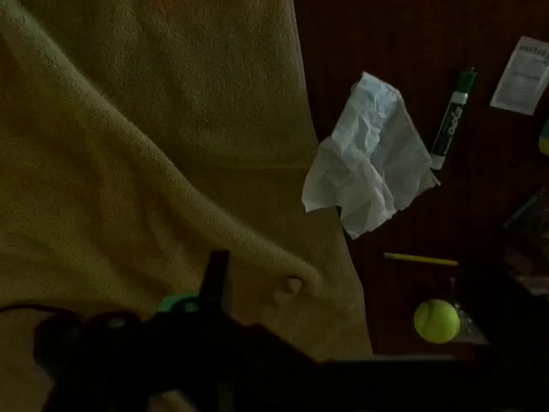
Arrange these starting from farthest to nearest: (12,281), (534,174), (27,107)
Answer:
(534,174), (12,281), (27,107)

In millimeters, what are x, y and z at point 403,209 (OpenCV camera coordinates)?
(171, 5, 559)

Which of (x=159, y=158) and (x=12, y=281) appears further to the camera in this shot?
(x=12, y=281)

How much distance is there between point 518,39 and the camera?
476 mm

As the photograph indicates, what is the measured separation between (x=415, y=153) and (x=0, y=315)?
0.566 metres

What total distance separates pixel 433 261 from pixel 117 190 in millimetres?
440

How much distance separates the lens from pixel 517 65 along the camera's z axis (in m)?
0.489

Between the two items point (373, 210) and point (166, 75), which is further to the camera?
point (373, 210)

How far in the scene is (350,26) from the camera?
1.465 feet

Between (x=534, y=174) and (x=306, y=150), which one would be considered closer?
(x=306, y=150)

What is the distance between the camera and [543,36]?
478 mm

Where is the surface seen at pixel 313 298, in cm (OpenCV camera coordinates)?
(5.5, 13.2, 59.5)

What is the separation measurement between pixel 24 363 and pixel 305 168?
0.476m

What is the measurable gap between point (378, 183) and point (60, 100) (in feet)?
1.192

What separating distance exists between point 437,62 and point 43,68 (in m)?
0.416

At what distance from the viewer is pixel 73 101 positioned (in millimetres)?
427

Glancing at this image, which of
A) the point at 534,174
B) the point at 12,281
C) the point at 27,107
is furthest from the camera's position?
the point at 534,174

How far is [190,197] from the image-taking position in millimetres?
489

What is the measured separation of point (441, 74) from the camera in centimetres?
48.3

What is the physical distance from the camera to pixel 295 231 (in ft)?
1.779

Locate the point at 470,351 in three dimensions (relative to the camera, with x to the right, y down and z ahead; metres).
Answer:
(0.331, 0.246, 0.713)

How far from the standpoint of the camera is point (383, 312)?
643 mm

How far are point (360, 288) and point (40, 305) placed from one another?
42.7 centimetres
